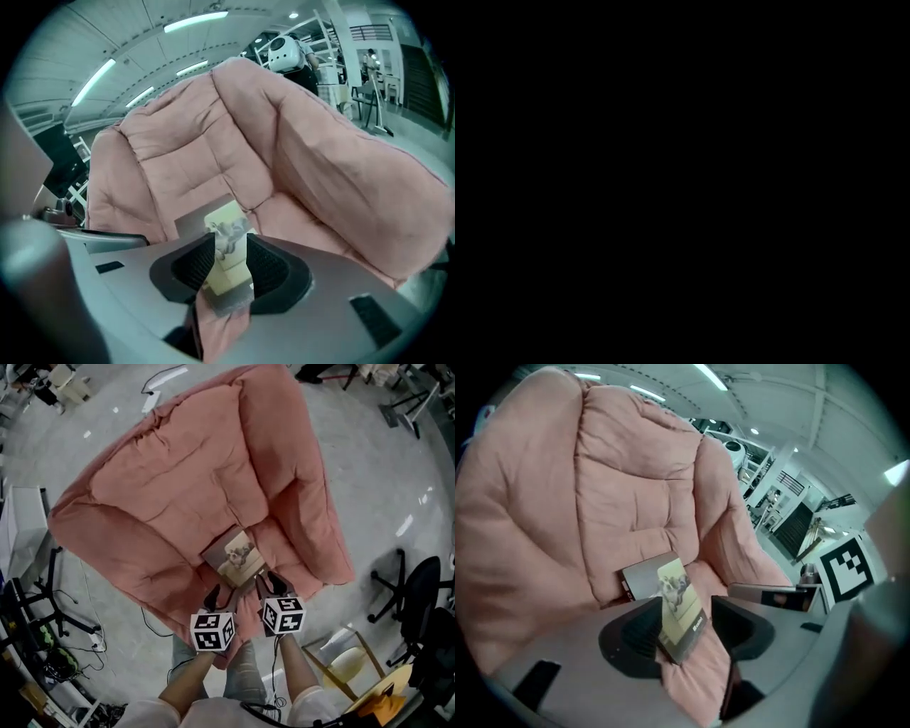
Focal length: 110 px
Is the surface at x=760, y=560 or the surface at x=634, y=501 the nearer one?
The surface at x=634, y=501
Please report the distance between the lens and the book at x=679, y=605. Give it in inches.
~9 inches
Estimate the real-world distance between the surface at x=667, y=630 and the surface at x=693, y=632. Give it in inches.
~3 inches
Which is the far one, the surface at x=623, y=538 or the surface at x=593, y=480?
The surface at x=623, y=538
